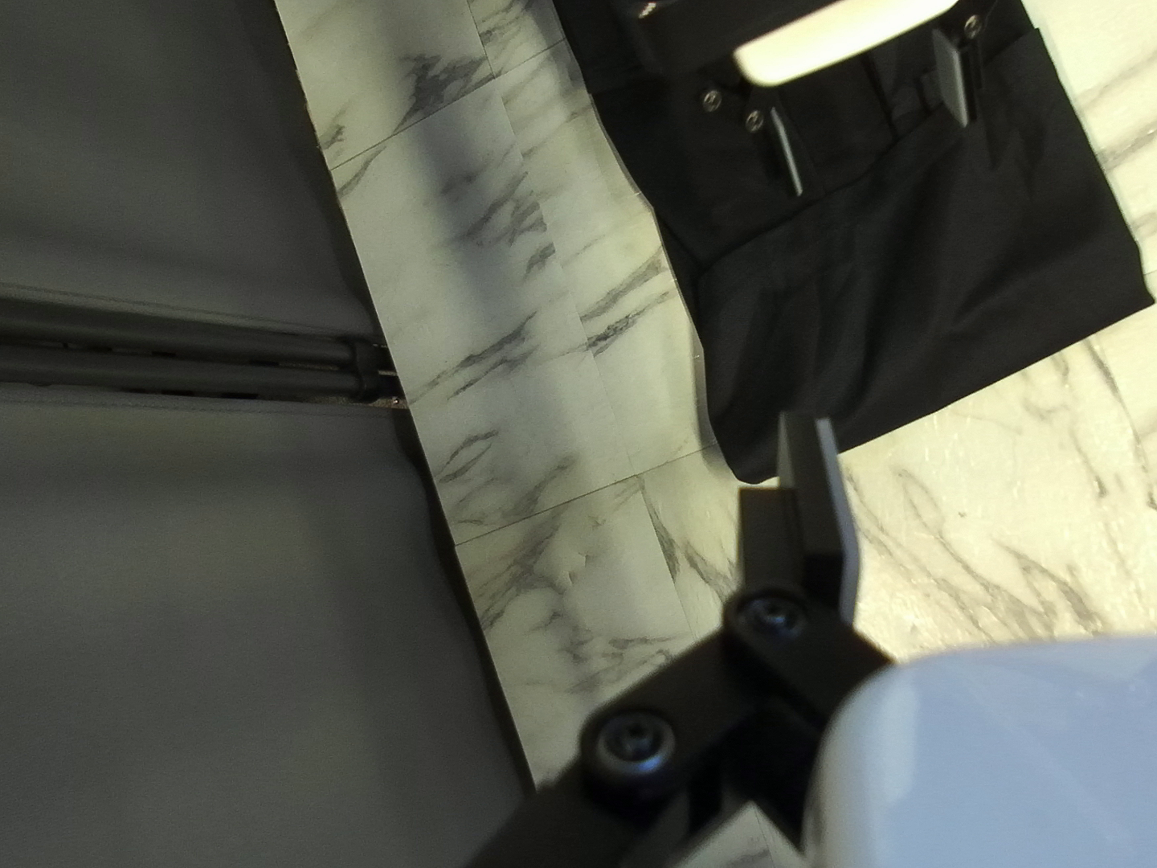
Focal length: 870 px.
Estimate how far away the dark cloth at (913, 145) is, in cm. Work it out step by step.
Real size ~ 26.0 cm
Opposite edges: (662, 238), (1063, 91)
Apparent size = sqrt((1063 - 662)**2 + (238 - 91)**2) = 427 px
Depth = focal length * real size / apparent size = 870 * 26.0 / 427 = 53.0 cm
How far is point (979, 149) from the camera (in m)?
0.52
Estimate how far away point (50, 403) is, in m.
0.43
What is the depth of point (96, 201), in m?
0.51
